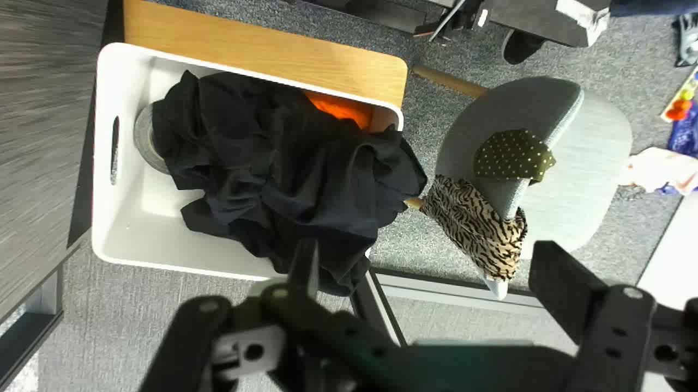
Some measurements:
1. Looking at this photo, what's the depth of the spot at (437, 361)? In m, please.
0.087 meters.
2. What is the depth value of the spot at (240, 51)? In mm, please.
625 millimeters.
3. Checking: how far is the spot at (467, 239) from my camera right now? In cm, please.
74.7 centimeters.
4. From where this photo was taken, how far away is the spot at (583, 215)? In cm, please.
103.5 centimeters.
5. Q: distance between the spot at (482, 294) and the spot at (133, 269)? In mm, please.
1426 millimeters.
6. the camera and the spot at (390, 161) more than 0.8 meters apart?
No.
